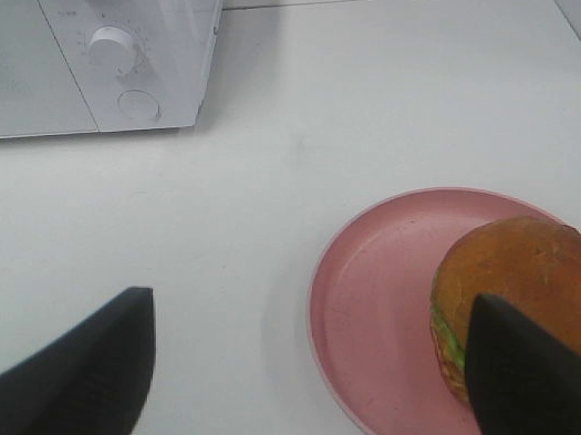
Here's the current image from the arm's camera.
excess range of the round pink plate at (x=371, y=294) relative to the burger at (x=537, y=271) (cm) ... 11.7
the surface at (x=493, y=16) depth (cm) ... 63.0
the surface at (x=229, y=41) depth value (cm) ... 64.8
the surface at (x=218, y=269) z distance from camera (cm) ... 43.5
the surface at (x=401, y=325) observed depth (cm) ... 38.4
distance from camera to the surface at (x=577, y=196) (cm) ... 44.4
